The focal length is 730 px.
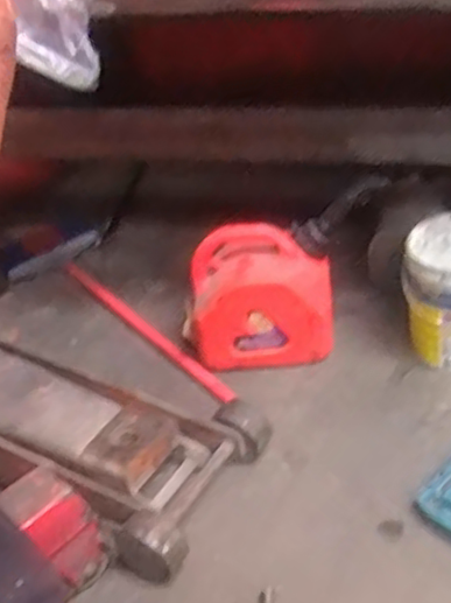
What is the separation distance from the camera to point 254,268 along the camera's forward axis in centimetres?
121.5

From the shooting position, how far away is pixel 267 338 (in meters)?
1.246

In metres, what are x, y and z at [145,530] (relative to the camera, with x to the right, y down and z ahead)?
(-0.101, 0.290, 0.922)

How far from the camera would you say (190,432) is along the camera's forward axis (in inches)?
43.29

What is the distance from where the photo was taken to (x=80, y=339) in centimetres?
142.7

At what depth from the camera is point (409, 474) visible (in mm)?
1043

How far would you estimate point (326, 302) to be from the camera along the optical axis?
3.955ft

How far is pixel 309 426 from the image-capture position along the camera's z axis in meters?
1.153

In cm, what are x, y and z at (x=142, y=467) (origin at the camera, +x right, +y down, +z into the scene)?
(-11.3, 23.2, 102.3)

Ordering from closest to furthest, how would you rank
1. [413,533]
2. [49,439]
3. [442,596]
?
[442,596], [413,533], [49,439]

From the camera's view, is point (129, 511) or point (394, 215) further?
point (394, 215)

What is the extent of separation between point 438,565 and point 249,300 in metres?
0.521

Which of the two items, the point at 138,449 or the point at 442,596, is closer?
the point at 442,596

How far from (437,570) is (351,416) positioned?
328mm

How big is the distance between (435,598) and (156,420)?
0.461 meters

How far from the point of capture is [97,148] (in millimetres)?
1324

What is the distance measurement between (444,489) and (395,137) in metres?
0.549

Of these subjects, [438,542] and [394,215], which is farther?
[394,215]

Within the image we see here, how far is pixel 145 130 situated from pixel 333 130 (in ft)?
1.053

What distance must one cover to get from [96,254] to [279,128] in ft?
2.114

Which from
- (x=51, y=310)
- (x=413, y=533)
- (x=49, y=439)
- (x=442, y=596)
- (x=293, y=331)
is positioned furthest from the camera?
(x=51, y=310)

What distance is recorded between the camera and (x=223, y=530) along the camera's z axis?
101.3cm

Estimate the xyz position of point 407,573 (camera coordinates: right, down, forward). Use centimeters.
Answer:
(23.6, 35.5, 90.4)
